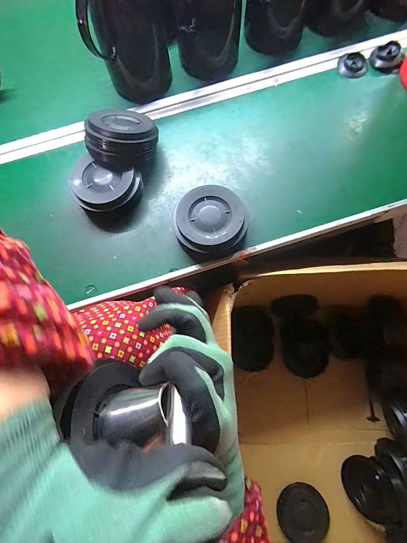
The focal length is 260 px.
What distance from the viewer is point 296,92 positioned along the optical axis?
0.519 meters

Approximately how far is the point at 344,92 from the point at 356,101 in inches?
1.24

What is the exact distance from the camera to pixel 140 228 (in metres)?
0.458

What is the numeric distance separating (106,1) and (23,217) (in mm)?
369

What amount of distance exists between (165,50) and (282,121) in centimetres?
26.9

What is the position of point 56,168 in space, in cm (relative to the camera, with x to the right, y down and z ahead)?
(-28.3, -19.7, 49.1)

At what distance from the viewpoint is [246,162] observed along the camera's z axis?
490 millimetres

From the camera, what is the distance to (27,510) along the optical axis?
0.371ft

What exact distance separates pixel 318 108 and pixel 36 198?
22.63 inches

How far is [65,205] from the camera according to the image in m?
0.472

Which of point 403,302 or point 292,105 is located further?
point 403,302

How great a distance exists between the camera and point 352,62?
0.526m

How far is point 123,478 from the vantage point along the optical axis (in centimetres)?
13.1

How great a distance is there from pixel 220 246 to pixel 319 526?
2.391 feet

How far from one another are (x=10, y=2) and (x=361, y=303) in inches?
45.43

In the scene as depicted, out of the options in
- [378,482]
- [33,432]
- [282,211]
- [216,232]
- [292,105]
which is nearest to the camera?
[33,432]

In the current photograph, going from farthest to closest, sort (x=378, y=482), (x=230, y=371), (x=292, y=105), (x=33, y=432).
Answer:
(x=378, y=482) > (x=292, y=105) > (x=230, y=371) > (x=33, y=432)

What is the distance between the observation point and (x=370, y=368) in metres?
0.678

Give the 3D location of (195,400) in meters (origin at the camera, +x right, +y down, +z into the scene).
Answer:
(-0.006, 0.093, 0.185)

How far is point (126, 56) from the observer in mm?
482

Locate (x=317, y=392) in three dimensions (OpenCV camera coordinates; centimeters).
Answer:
(31.3, 33.2, 70.9)

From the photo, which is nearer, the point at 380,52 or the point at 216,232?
the point at 216,232

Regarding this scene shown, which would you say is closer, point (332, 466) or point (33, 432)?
point (33, 432)
